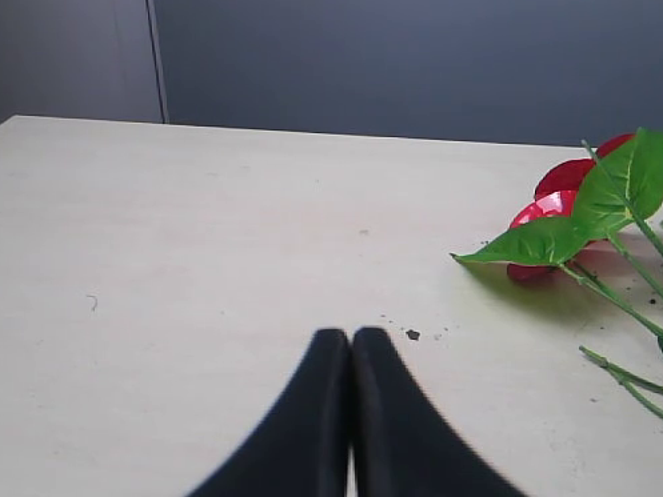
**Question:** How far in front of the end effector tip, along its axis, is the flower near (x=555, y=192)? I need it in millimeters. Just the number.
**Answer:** 360

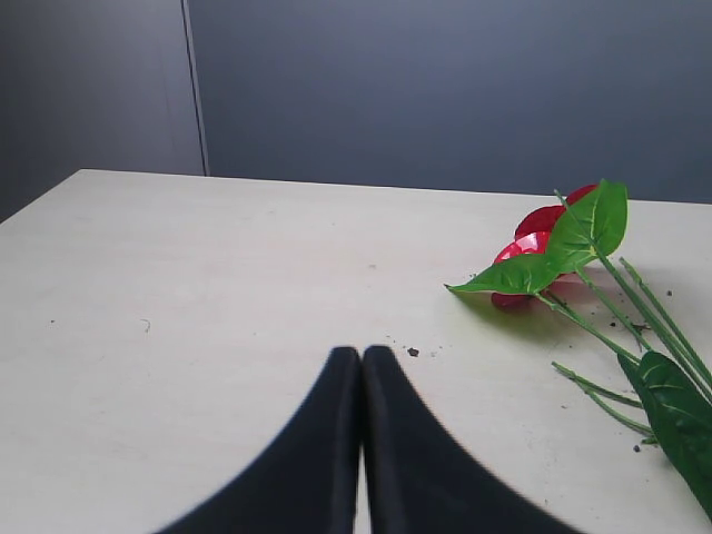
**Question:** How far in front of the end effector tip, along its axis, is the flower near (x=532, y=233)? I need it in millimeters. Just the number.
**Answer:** 349

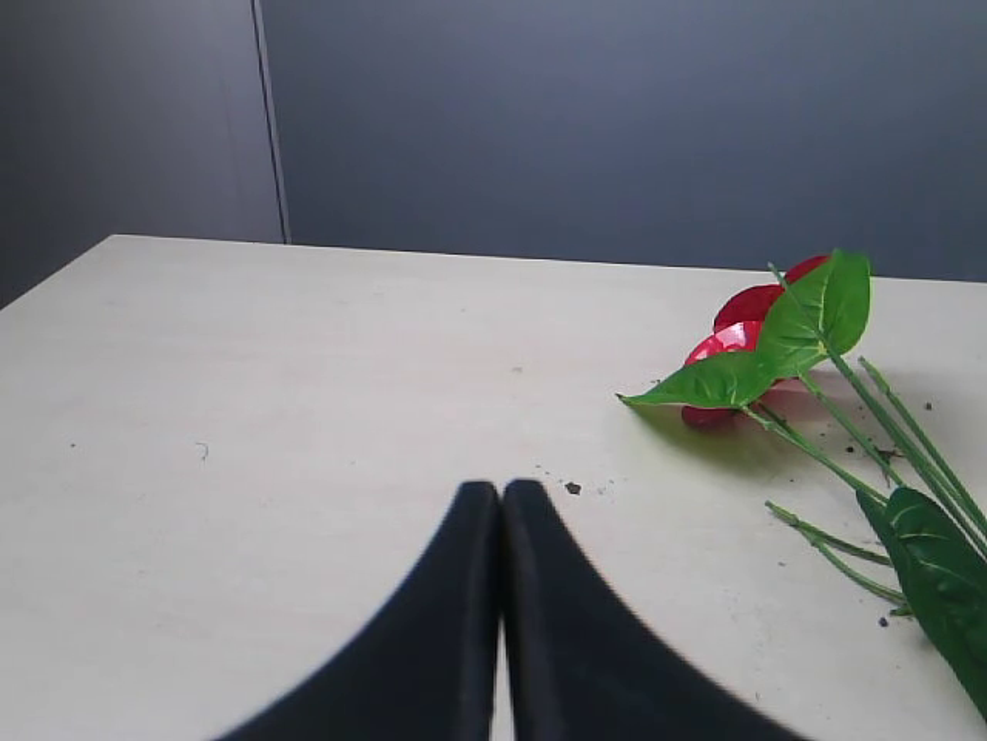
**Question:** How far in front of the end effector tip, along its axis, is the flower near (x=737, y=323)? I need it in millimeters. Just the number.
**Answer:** 360

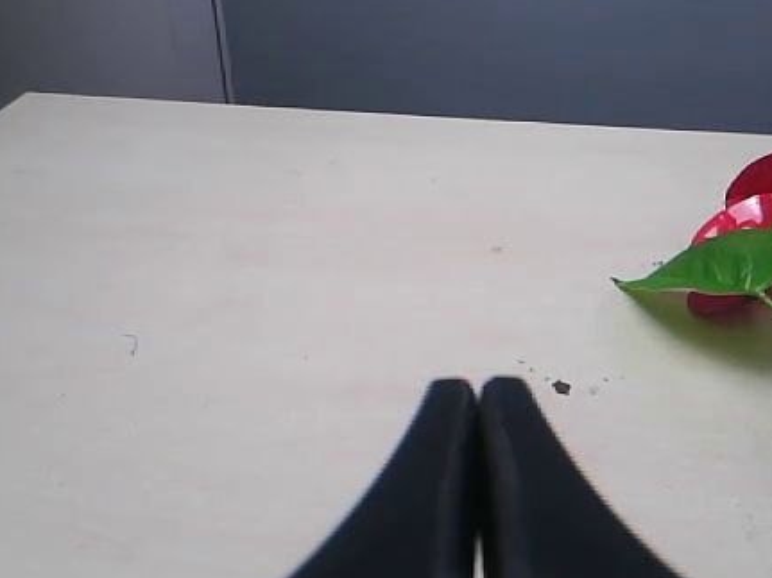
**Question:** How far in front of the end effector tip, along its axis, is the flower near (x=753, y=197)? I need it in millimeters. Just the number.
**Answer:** 358

